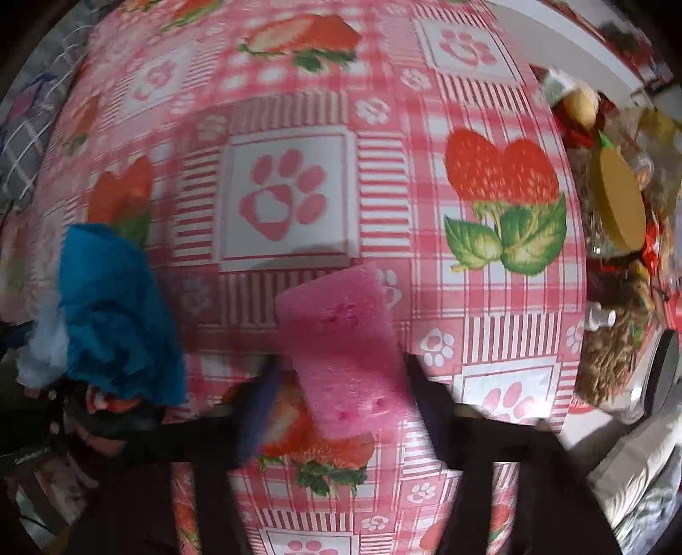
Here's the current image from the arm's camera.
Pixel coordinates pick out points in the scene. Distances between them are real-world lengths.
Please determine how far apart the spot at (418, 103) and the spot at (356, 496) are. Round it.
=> About 23 cm apart.
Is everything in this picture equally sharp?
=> No, the dark gripper fingers close to the camera are blurry, while the middle of the scene is clearer.
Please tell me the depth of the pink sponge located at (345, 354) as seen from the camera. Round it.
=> Depth: 10 cm.
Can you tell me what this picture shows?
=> A gripper's two dark fingers are on either side of a pink sponge on a red and white tablecloth with strawberries and paw prints, with a crumpled blue item to the left and jars and other clutter to the right.
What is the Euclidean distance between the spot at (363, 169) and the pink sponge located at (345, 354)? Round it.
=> Looks like 9 cm.
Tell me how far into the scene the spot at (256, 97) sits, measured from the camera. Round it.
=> About 12 cm.
